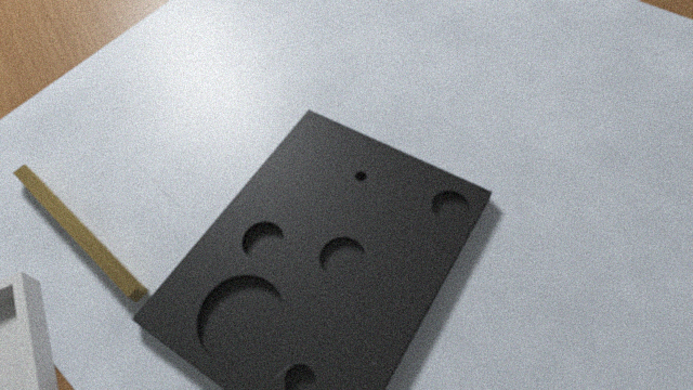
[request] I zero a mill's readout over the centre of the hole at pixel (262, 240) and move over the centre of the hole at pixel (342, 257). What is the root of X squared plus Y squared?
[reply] ~1.9 inches
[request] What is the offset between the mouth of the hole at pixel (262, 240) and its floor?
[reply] ~0.2 inches
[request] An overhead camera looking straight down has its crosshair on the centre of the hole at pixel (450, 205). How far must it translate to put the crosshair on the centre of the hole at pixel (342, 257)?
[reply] ~2.8 inches
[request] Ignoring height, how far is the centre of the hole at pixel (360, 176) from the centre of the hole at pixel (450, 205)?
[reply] ~2.2 inches
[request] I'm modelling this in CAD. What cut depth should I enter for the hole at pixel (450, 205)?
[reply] ~0.2 inches
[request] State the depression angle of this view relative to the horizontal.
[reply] ~59°
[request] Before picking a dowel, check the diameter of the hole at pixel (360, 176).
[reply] ~0.3 inches
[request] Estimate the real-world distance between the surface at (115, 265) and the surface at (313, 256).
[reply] ~4.5 inches
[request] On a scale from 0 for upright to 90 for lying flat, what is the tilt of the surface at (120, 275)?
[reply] ~89°
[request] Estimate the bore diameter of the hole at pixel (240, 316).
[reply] ~1.9 inches
